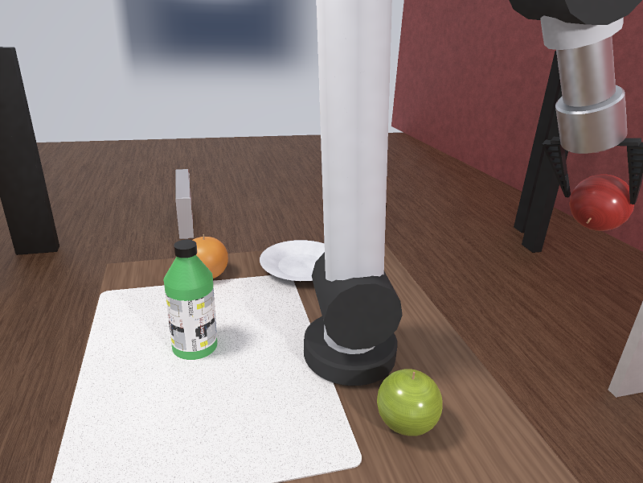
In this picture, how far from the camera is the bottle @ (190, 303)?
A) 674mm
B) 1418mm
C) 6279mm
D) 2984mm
A)
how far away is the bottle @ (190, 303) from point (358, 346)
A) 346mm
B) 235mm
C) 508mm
B)
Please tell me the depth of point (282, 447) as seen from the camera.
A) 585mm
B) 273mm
A)
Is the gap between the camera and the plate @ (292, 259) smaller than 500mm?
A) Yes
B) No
B)
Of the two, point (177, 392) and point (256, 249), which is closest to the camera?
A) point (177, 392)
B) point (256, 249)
A)
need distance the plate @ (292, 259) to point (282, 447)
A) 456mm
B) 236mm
A)
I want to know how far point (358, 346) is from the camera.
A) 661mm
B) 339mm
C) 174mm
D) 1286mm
A)
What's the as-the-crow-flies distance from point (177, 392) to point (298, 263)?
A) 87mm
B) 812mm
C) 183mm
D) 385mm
D)
